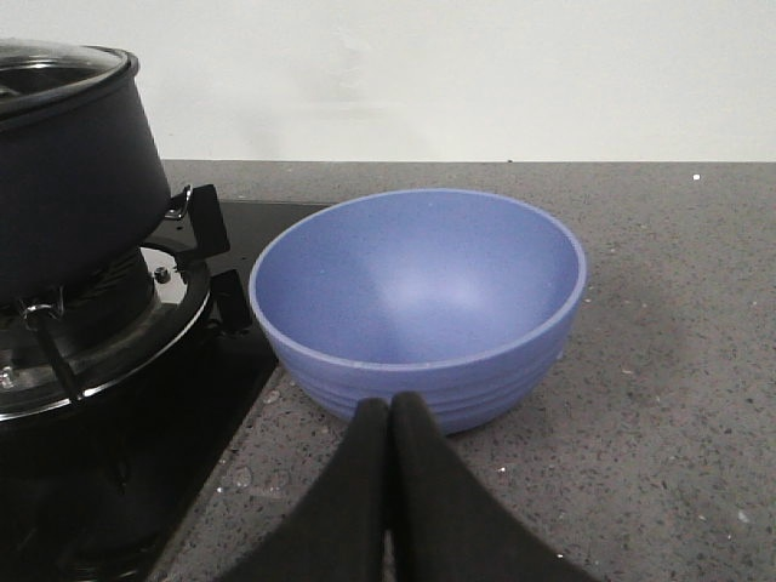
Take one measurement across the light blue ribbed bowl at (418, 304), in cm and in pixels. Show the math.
Actual size ~ 13.5 cm
Edge pixels: (248, 282), (570, 327)
Apparent size = sqrt((570 - 248)**2 + (327 - 282)**2) = 325 px
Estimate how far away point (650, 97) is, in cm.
50.4
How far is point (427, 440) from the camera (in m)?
0.093
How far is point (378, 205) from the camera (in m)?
0.322
